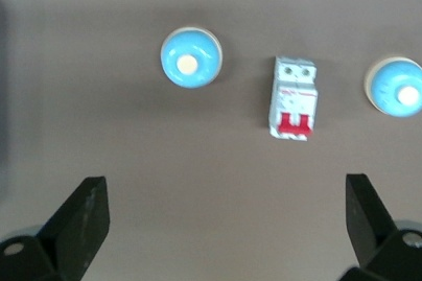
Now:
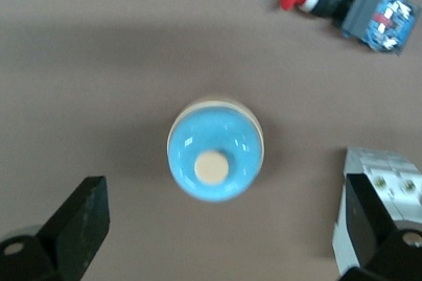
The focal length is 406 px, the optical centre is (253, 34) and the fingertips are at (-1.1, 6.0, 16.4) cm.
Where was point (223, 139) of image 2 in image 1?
[194, 49]
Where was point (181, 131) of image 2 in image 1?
[168, 45]
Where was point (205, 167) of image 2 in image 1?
[183, 64]
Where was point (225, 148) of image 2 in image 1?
[195, 54]
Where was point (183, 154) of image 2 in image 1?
[170, 58]
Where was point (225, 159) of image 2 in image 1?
[195, 60]
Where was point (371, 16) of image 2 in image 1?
out of view
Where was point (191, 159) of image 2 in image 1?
[175, 60]
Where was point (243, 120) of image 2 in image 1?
[207, 38]
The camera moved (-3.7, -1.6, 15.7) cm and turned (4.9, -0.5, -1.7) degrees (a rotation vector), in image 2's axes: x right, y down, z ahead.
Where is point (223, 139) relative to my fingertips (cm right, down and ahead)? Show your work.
Same point in image 1: (194, 49)
Lens distortion: small
With the camera's turn undone = (194, 49) rotated by (-4.9, 0.5, 1.7) degrees = (196, 82)
Disparity in y = 82 − 139 = -57 px
Pixels from centre = 82 − 34 = 48 px
Depth = (focal length × move down − pixels from centre × move ahead) / disparity = (406 × (-1.6) − 48 × 15.7) / (-57) = (-649.6 − 753.6) / (-57) = -1403.2 / (-57) = 24.6 cm
Right of the camera = (x − centre x) × depth / focal length = (223 − 253) × 24.6 / 406 = -1.8 cm
Down from the camera = (y − centre y) × depth / focal length = (139 − 34) × 24.6 / 406 = 6.4 cm
From the fingertips = (right, down, depth) − fingertips = (-1.8, 6.4, 24.6) − (-1.1, 6.0, 16.4) = (-0.7, 0.4, 8.2) cm
If I closed now, would that point be between the fingertips? no
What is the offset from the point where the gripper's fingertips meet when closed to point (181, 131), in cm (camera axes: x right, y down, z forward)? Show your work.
Same point in image 1: (168, 45)
Lens distortion: small
With the camera's turn undone = (168, 45) rotated by (-4.9, 0.5, 1.7) degrees = (170, 77)
Disparity in y = 77 − 131 = -54 px
Pixels from centre = 77 − 34 = 43 px
Depth = (focal length × move down − pixels from centre × move ahead) / disparity = (406 × (-1.6) − 43 × 15.7) / (-54) = (-649.6 − 675.1) / (-54) = -1324.7 / (-54) = 24.5 cm
Right of the camera = (x − centre x) × depth / focal length = (181 − 253) × 24.5 / 406 = -4.3 cm
Down from the camera = (y − centre y) × depth / focal length = (131 − 34) × 24.5 / 406 = 5.9 cm
From the fingertips = (right, down, depth) − fingertips = (-4.3, 5.9, 24.5) − (-1.1, 6.0, 16.4) = (-3.2, -0.1, 8.1) cm
If I closed now, would that point be between the fingertips? no
